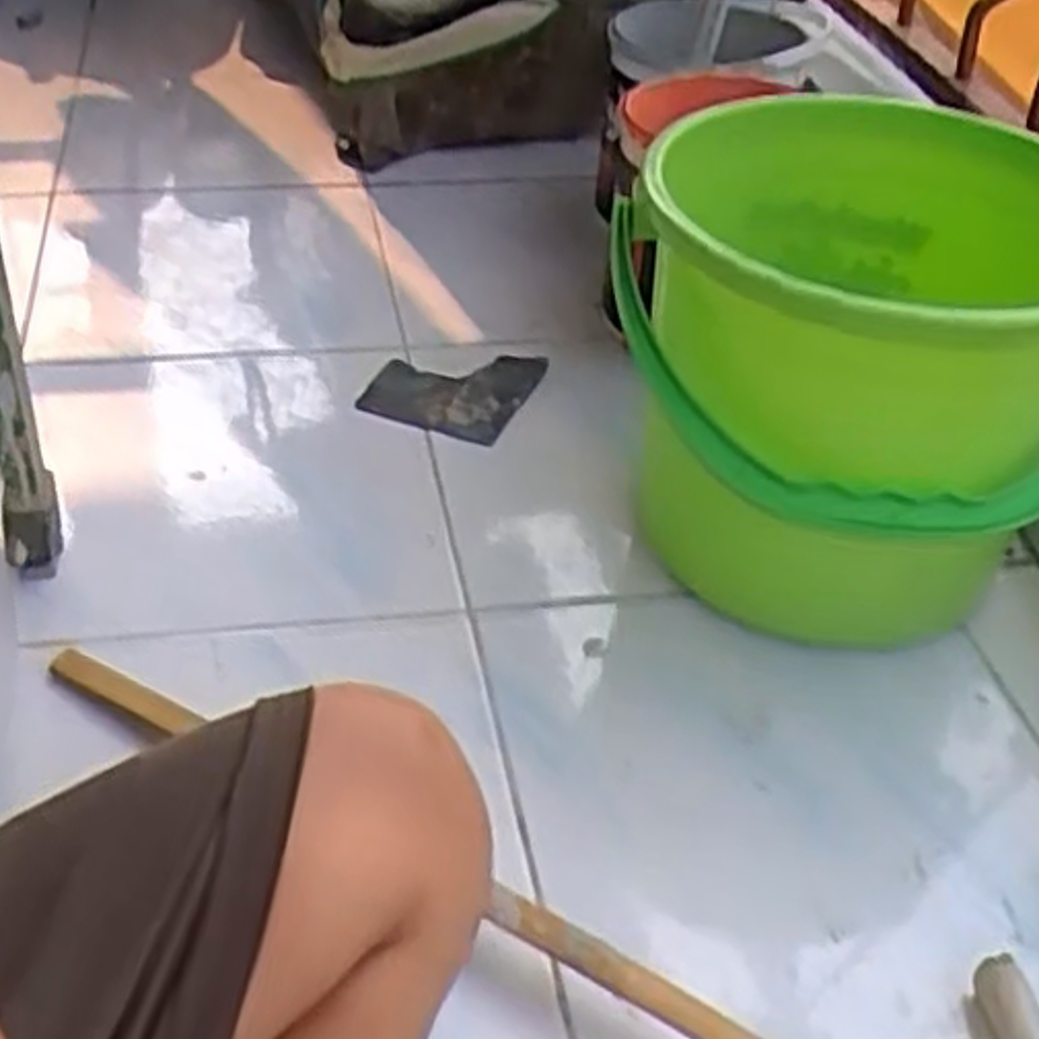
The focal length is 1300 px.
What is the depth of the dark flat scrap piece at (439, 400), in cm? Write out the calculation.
Edge pixels: (355, 400), (527, 400)
Actual span ≈ 13.1 cm
Apparent span = 527 - 355 = 172 px
Distance from the camera = focal length × actual span / apparent span = 1300 × 13.1 / 172 = 99.0 cm
